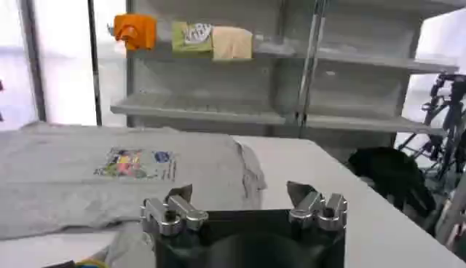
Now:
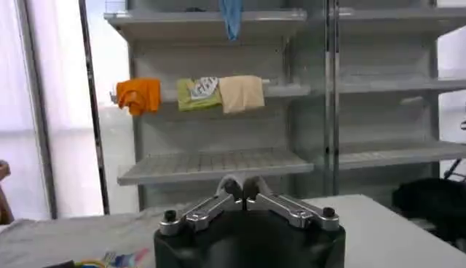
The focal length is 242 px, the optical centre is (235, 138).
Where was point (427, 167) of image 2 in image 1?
[386, 138]
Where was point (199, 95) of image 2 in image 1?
[193, 40]
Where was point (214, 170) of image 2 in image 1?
[198, 111]
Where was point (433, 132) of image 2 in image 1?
[398, 108]
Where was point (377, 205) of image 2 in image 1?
[317, 147]
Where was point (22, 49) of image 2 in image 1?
out of view
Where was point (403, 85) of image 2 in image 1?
[378, 60]
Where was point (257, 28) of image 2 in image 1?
out of view
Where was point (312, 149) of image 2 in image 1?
[288, 107]
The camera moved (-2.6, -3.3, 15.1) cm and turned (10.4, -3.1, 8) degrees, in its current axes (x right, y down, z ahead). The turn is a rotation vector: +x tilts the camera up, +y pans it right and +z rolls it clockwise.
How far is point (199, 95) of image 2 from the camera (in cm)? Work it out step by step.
Same point in image 1: (193, 40)
Lens distortion: small
With the camera's turn undone = (193, 40) rotated by (-10.4, 3.1, -8) degrees = (199, 94)
Parallax in y = 94 - 95 = -1 px, too small to triangulate
Depth ≈ 105.6 cm
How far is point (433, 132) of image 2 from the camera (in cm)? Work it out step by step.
Same point in image 1: (398, 108)
Lens distortion: small
With the camera's turn undone = (398, 108) rotated by (-10.4, 3.1, -8) degrees = (412, 128)
Parallax in x = 412 - 433 = -21 px
Pixels from centre = 412 - 235 = 177 px
Depth = (focal length * move right - pixels from centre * move ahead) / parallax = (242 * (-2.6) - 177 * 15.1) / (-21) = (-629.2 - 2672.7) / (-21) = -3301.9 / (-21) = 157.2 cm
